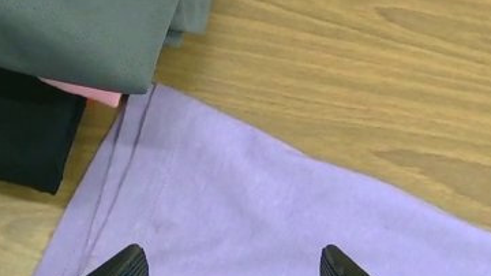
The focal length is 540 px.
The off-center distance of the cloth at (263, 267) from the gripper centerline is 1.2 cm to the right.
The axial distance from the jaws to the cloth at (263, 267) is 6.8 cm.
